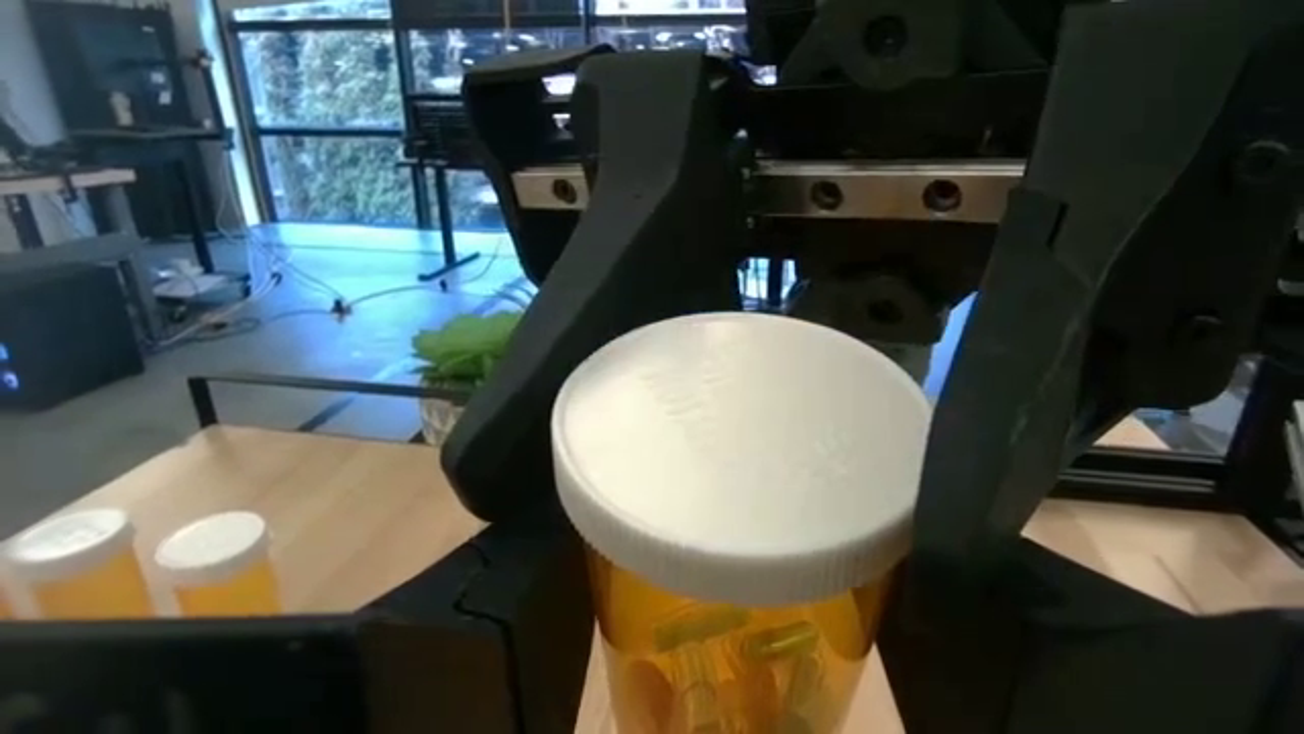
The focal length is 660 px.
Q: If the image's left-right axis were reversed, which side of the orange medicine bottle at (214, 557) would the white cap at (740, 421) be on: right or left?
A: Left.
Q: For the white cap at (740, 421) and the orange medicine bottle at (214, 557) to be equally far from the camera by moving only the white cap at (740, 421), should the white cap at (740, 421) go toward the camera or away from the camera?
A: Away from the camera.
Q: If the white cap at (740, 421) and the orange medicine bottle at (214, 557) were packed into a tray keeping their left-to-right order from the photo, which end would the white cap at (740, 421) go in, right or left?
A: Right.
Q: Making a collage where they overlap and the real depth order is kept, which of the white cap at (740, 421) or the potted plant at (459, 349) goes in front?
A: The white cap.
